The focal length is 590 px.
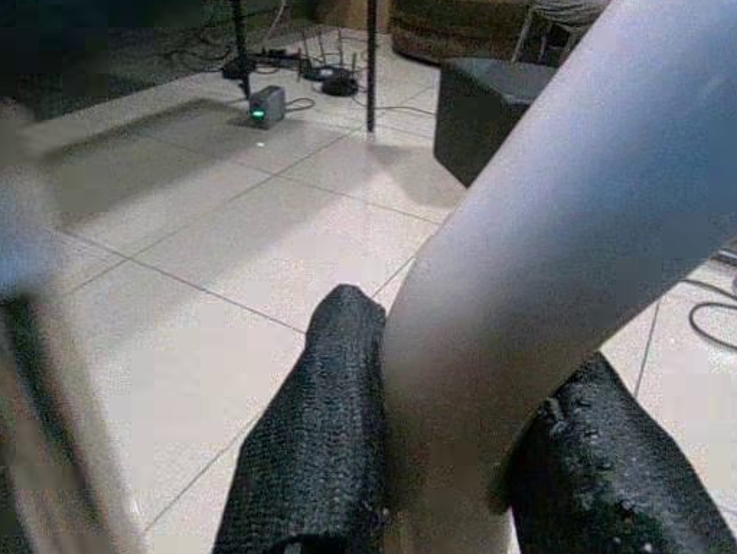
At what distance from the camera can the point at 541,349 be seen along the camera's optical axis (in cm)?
6.1

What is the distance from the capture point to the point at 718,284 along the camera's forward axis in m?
1.197

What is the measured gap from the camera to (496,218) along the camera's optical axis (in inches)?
2.44

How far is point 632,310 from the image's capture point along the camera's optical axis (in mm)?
61

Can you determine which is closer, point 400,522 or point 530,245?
point 530,245

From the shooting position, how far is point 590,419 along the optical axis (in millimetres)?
60

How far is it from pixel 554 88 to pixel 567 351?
28mm

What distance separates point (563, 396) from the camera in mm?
64

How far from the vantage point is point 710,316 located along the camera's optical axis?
43.75 inches

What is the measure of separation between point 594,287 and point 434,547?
0.045m

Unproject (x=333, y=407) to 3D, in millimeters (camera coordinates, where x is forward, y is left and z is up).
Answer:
(62, 4, -14)

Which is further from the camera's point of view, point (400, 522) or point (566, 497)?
point (400, 522)

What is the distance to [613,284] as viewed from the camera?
5.7 cm

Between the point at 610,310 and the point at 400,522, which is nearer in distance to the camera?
the point at 610,310

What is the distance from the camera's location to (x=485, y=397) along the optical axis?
0.211ft

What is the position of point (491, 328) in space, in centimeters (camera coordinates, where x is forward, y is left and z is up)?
(6.1, -1.3, -0.5)

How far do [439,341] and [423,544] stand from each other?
0.034m

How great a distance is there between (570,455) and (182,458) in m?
0.851

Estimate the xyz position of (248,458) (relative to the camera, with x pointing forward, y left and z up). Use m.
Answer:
(0.062, 0.013, -0.019)
